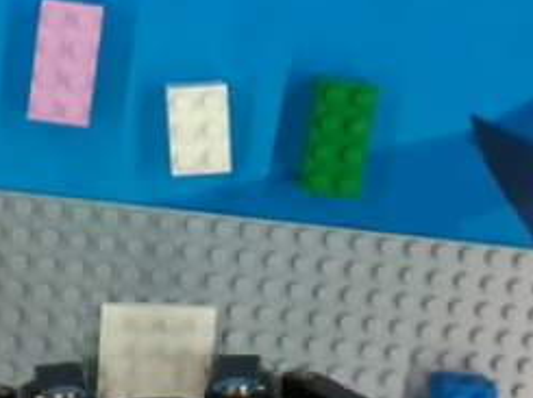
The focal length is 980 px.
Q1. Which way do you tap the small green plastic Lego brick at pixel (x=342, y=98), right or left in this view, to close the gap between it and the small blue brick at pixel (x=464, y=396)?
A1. Right.

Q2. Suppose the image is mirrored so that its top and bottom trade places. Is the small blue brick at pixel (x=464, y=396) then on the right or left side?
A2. Right.

